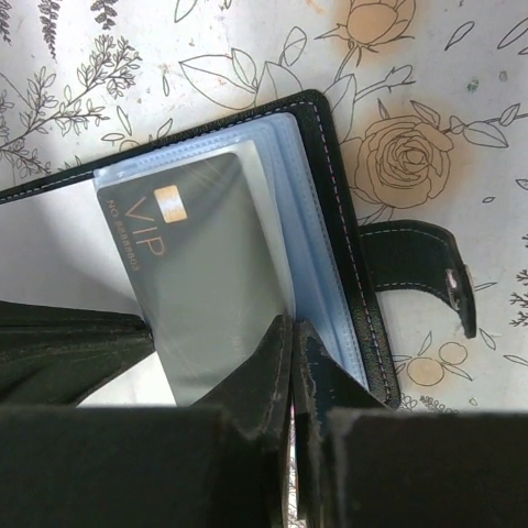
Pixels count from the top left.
end effector to the card holder near column 438, row 268 axial (m): 0.009
gripper lateral delta to the card holder near column 438, row 268 (m): right 0.043
